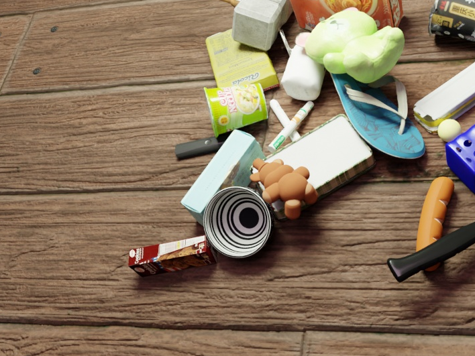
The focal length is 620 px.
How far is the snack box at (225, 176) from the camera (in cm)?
111.3
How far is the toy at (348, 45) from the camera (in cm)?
111.9
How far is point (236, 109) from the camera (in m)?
1.135
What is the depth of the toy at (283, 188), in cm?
103.9
